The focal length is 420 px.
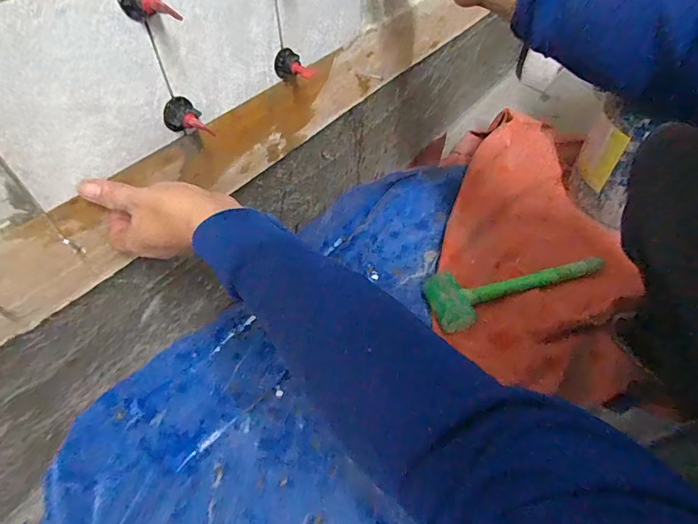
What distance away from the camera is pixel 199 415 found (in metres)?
0.62

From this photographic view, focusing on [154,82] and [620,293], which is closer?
[154,82]

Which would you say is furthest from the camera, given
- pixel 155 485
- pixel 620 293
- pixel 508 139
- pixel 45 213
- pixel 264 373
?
pixel 508 139

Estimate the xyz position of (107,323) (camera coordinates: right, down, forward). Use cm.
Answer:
(-29.4, 7.5, 50.7)

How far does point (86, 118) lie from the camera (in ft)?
1.16

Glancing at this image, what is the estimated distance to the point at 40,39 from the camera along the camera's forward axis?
11.85 inches

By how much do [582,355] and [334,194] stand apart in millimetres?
499

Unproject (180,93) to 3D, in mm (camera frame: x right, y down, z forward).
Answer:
(-163, -164, 404)

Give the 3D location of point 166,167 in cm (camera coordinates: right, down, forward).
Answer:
(-19.2, -9.9, 43.8)

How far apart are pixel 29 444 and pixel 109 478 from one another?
107 millimetres

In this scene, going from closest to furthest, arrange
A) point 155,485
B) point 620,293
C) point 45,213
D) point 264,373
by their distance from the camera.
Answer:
point 45,213 → point 155,485 → point 264,373 → point 620,293

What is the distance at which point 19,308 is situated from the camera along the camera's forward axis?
0.39m

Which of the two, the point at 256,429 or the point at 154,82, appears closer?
the point at 154,82

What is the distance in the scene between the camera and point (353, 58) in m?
0.59

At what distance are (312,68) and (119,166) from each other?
27.0 cm

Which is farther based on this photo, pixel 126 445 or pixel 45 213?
pixel 126 445

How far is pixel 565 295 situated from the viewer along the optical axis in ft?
2.48

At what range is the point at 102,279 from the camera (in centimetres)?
44.6

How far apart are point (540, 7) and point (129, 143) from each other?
0.42m

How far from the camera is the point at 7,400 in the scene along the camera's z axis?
45.1 centimetres

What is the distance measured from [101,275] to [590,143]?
35.95 inches

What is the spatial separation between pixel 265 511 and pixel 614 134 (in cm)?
86.4

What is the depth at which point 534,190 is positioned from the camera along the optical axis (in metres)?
0.92
